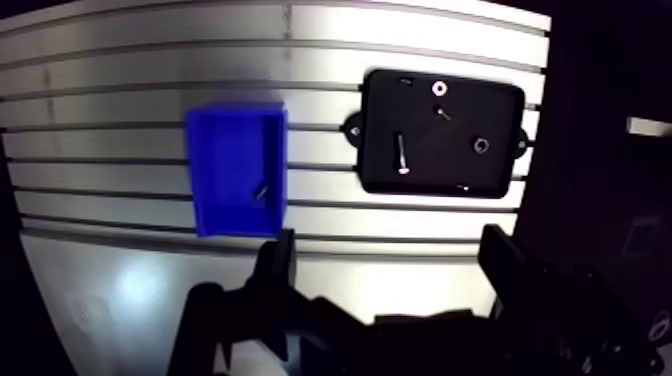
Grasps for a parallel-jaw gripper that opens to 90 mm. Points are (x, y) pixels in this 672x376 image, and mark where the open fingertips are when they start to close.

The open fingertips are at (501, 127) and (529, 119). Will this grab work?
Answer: Yes

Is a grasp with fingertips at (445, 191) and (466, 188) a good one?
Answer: No

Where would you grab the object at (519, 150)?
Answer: [[448, 89], [450, 66]]

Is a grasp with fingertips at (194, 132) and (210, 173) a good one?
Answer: No

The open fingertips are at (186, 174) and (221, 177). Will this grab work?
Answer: Yes

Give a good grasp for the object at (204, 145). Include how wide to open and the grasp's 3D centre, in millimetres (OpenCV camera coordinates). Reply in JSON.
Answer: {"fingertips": [[181, 168], [226, 172]], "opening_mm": 56, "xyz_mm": [-136, -25, 428]}

